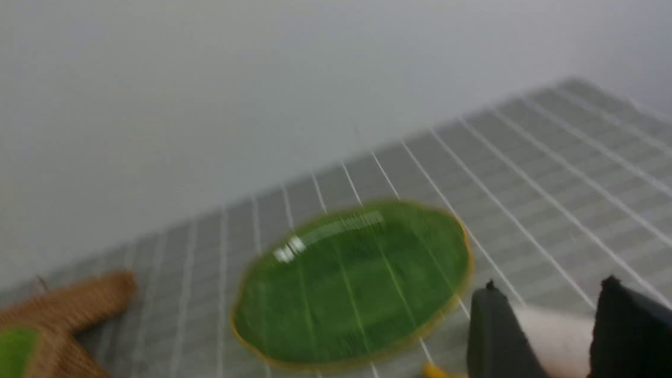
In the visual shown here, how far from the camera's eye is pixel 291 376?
0.469 m

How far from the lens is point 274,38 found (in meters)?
0.676

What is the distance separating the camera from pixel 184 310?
0.601m

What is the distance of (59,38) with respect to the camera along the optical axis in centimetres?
62.7

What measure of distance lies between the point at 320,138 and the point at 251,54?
15.4cm

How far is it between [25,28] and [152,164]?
0.213 meters

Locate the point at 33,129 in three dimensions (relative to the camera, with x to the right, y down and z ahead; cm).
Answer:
(-37.3, -7.3, 67.3)

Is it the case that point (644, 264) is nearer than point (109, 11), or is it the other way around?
point (644, 264)

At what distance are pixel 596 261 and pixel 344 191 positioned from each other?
32.7 centimetres

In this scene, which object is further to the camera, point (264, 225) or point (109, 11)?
point (264, 225)

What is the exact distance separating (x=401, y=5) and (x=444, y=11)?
60 millimetres

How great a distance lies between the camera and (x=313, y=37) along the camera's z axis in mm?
685

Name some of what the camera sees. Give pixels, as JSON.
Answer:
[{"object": "white vegetable", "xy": [554, 342]}]

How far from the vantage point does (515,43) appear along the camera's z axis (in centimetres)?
74.3

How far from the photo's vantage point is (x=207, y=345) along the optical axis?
1.758 feet

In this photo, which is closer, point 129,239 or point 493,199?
point 493,199

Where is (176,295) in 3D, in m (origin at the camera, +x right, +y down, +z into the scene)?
(-0.188, 0.126, 0.636)

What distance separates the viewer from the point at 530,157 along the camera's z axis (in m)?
0.670
